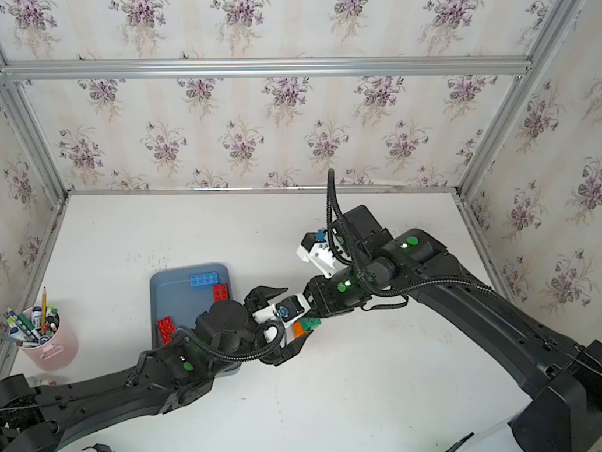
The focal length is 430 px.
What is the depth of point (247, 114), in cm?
111.1
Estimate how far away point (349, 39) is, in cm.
96.4
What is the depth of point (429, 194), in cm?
125.2
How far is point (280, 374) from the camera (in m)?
0.90
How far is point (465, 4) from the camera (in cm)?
90.4
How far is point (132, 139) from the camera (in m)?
1.15
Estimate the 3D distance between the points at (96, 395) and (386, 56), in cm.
92.3
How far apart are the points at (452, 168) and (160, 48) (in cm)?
86.9
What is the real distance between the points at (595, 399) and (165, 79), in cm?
98.7
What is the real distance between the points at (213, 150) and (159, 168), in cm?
17.0
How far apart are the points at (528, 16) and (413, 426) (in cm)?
88.7
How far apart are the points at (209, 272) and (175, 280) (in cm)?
8.4
